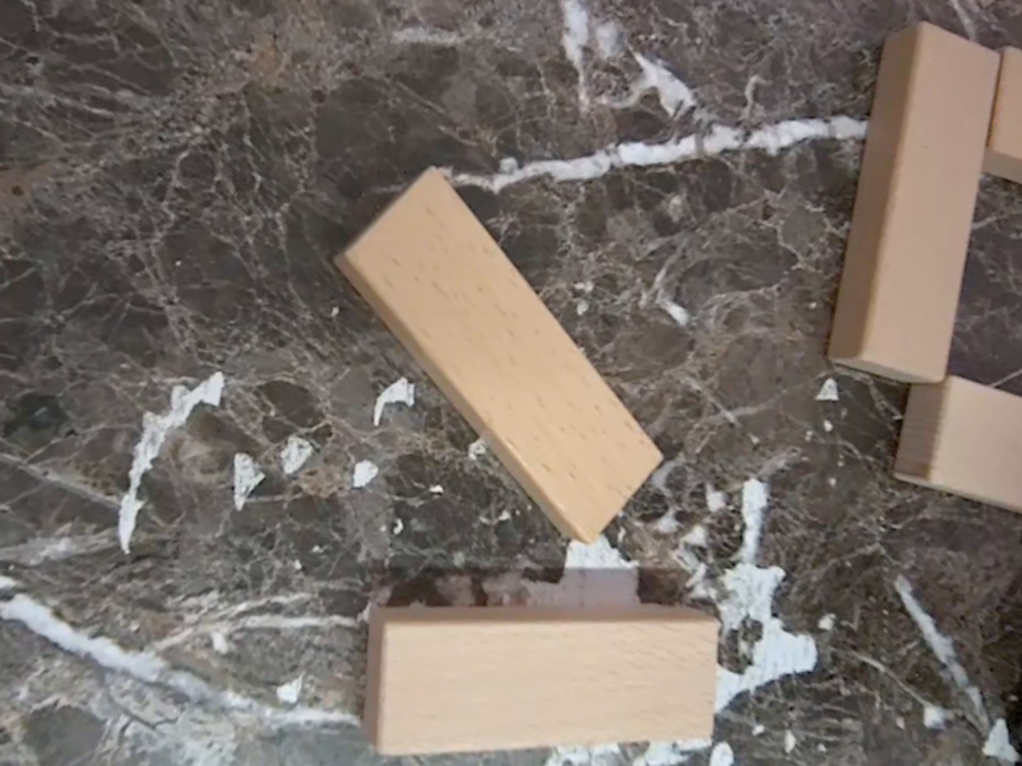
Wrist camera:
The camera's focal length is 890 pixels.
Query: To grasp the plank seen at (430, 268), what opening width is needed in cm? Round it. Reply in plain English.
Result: For the plank seen at (430, 268), the width is 3 centimeters.
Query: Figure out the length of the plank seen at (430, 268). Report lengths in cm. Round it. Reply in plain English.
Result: A ruler laid along the plank seen at (430, 268) would read about 9 centimeters.
